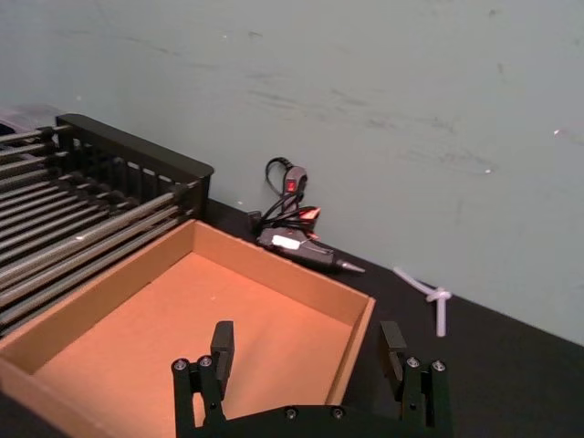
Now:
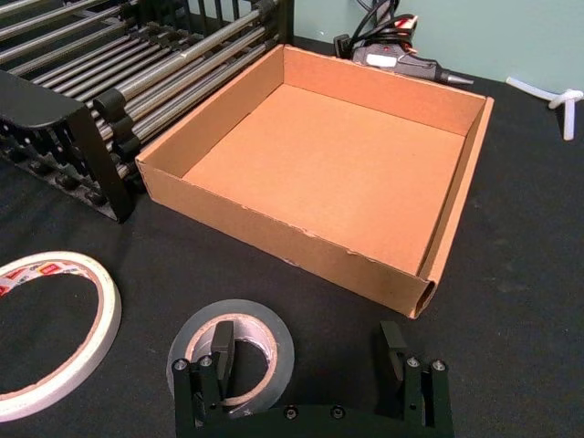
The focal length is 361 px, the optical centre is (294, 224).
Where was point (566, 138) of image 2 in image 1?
[439, 334]
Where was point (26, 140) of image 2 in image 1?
out of view
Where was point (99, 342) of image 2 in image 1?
out of view
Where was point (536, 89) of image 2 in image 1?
[416, 282]
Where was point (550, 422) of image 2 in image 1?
out of view
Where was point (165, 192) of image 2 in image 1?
[18, 388]
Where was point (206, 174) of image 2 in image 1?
[81, 357]
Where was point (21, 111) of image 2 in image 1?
out of view
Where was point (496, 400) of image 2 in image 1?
out of view
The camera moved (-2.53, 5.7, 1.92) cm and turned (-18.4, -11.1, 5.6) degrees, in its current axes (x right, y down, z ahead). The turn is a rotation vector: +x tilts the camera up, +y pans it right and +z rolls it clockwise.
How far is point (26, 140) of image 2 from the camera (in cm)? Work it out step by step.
Match in image 1: out of view, so can't triangulate
Depth: about 27.4 cm
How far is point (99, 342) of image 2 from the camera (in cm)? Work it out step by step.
Match in image 1: out of view, so can't triangulate
Depth: about 18.6 cm
